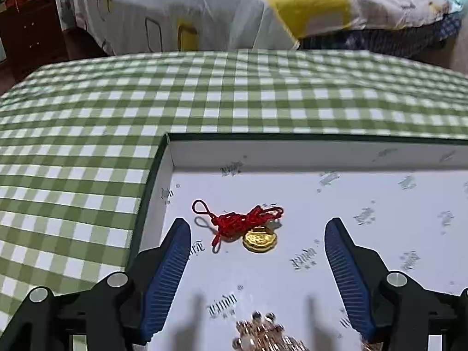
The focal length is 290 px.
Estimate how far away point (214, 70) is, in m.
0.342
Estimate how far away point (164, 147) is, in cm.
19.5
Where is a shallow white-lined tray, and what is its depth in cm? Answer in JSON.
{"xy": [423, 205], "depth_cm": 20.4}
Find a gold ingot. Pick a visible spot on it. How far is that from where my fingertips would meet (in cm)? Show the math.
Where the fingertips would meet: at (258, 227), depth ≈ 13.1 cm
Gold ingot: at (259, 240), depth ≈ 17.5 cm
Ahead = object depth - fingertip depth = 17.5 - 13.1 = 4.4 cm
Right of the fingertips ≈ 0.1 cm
Down from the fingertips ≈ 2.0 cm
Total distance = √(ahead² + right² + down²) = √(4.4² + 0.1² + 2.0²) = 4.8 cm
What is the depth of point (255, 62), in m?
0.373
